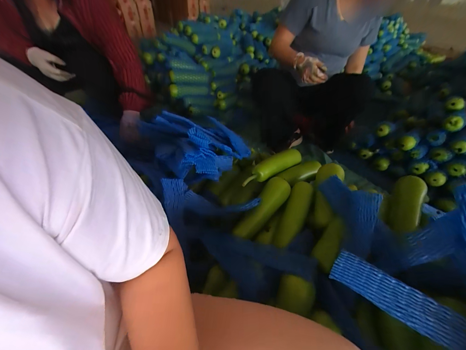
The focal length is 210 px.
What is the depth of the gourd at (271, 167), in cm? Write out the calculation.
Edge pixels: (242, 184), (300, 154)
Physical size ≈ 21.4 cm
Size in pixels = √((300 − 242)² + (184 − 154)²) = 65 px
Distance = focal length × physical size / size in pixels = 210 × 21.4 / 65 = 69.1 cm
